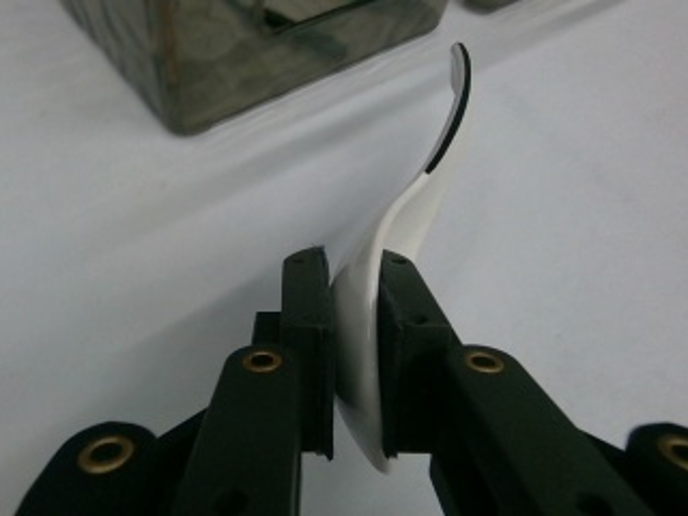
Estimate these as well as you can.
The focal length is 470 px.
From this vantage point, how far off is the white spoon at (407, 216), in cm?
Maybe 12.8 cm.
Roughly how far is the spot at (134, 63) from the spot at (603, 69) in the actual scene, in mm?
My estimate is 221 mm.
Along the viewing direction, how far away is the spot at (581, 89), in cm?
About 23.1 cm.
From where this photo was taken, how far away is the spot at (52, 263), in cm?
About 13.6 cm.
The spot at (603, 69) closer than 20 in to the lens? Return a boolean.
True
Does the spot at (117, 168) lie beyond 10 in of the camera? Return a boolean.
False
